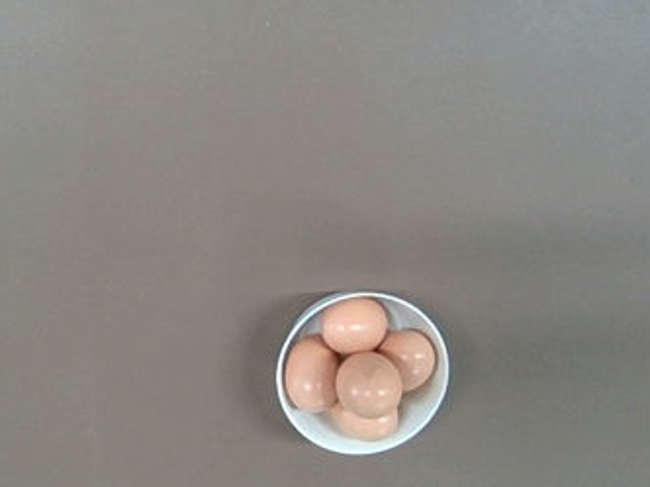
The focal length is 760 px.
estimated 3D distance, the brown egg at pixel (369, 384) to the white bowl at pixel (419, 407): 60 mm
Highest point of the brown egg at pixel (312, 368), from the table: 49 mm
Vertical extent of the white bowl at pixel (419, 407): 43 mm
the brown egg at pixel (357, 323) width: 43 mm
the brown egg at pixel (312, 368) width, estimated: 36 mm
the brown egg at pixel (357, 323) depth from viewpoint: 507 mm
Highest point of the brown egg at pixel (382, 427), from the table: 49 mm
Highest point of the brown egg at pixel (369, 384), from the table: 66 mm
